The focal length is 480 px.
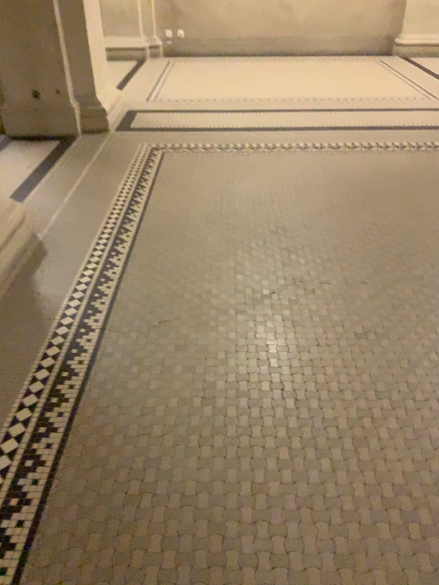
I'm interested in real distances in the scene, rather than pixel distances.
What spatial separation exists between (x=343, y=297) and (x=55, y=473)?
1351 millimetres

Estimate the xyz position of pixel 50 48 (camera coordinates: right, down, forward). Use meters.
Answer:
(-1.32, -1.87, 3.80)

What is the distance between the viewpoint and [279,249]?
2498 millimetres

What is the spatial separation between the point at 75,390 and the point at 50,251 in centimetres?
104

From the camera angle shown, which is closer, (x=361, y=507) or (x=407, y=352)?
(x=361, y=507)

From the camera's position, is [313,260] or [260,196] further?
[260,196]

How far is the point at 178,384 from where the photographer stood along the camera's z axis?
5.58 feet

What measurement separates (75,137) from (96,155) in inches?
22.2

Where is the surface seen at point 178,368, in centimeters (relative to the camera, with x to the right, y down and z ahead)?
(-15, 30, 177)

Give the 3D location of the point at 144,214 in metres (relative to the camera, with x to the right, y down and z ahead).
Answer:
(-0.44, -0.42, 2.84)

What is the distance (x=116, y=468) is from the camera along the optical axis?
4.65ft

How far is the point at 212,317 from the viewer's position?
2.03 m

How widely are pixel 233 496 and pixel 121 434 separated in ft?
1.34

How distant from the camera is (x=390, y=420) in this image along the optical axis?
155 centimetres

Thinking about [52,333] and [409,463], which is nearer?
[409,463]

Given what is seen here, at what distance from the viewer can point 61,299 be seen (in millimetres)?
2135

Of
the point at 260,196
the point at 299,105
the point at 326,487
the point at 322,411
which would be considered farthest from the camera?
the point at 299,105

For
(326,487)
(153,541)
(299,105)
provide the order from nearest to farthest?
(153,541) < (326,487) < (299,105)

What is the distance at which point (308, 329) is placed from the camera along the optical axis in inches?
76.8

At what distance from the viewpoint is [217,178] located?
10.9 feet

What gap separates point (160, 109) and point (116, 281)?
9.97ft

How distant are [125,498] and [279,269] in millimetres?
1316

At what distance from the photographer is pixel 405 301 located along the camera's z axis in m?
2.09
